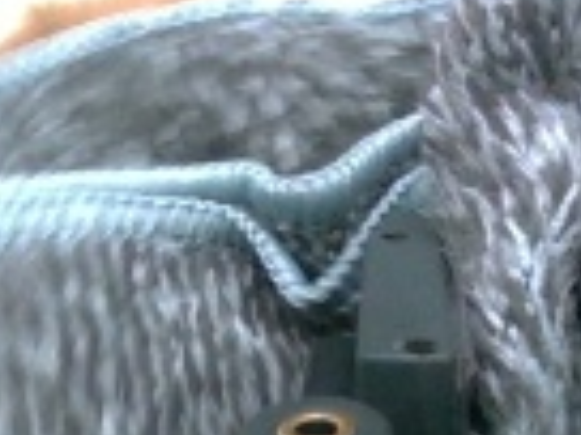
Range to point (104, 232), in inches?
5.1 inches

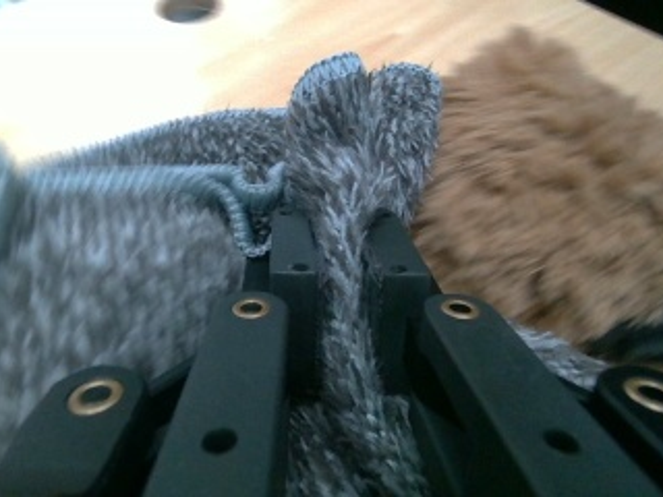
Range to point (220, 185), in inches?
5.4 inches

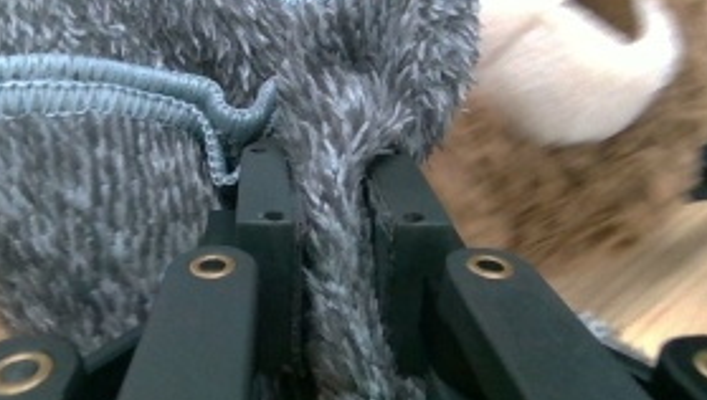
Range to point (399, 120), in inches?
4.2 inches

